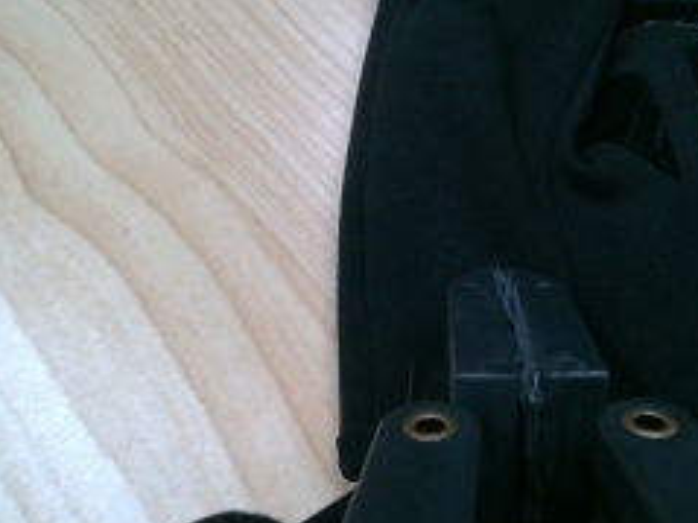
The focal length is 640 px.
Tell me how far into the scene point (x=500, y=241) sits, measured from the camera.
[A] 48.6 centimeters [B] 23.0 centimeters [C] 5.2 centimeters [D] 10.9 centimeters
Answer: D
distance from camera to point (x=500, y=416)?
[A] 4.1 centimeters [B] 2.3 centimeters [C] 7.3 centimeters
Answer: C
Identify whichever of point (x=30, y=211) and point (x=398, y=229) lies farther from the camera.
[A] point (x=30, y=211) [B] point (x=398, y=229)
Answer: A
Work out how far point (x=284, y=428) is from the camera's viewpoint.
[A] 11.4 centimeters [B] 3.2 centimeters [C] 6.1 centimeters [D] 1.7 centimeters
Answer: A
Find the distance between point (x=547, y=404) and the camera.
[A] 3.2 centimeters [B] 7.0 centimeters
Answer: B
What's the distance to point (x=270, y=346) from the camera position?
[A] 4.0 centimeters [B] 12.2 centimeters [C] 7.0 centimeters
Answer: B
